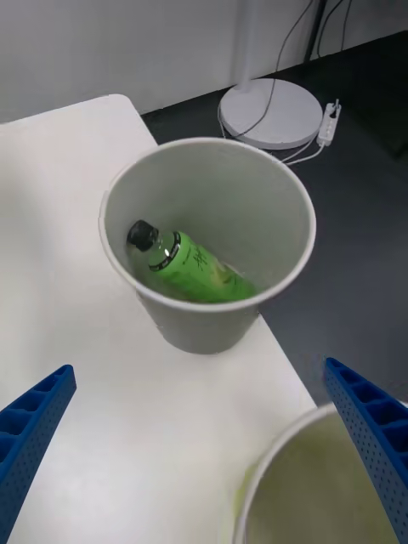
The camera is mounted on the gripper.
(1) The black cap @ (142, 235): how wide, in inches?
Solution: 1.2
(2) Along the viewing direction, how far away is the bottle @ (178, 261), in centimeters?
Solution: 40.1
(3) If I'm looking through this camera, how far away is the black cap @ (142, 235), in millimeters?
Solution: 396
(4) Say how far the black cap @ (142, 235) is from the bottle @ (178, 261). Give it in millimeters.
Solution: 52
